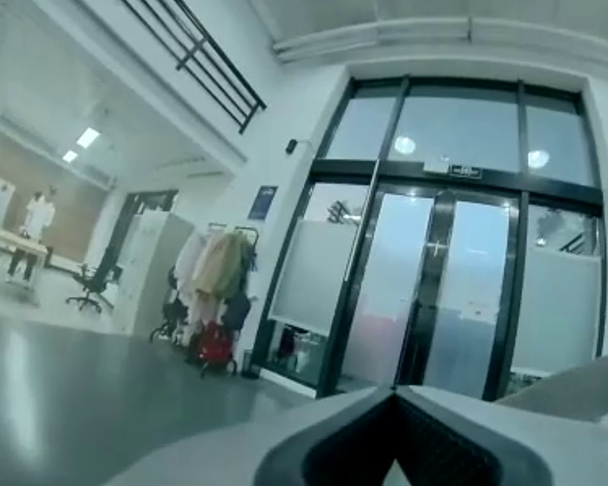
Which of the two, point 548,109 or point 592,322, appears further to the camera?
point 548,109

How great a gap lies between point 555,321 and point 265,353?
3.00 meters

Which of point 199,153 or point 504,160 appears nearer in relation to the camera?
point 504,160

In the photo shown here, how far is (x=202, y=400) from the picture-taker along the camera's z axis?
1679 millimetres

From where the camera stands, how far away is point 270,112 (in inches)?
141.94

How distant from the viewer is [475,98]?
236.7cm

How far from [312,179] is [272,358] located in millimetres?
2185

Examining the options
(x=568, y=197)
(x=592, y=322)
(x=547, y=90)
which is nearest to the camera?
(x=592, y=322)

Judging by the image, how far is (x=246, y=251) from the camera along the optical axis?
250.5 cm

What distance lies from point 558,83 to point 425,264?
304.7 cm

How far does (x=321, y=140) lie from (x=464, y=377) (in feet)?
10.43

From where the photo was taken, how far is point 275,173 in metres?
3.02

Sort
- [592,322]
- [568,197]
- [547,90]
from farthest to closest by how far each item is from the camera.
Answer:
[547,90] > [568,197] > [592,322]

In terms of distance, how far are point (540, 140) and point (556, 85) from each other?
3.400ft

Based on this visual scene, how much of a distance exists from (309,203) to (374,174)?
2.871ft

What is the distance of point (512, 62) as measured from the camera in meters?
1.90

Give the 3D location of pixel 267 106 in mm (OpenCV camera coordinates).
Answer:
(-656, -2098, 3724)

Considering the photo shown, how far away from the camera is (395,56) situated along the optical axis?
9.218ft

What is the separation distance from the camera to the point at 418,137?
2.58 m

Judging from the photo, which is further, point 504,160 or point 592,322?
point 504,160

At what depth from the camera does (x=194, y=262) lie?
2.62m

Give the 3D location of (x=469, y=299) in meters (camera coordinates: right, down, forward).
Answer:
(1.405, 0.497, 1.743)

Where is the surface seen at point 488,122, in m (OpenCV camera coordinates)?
(2.040, -1.516, 2.177)
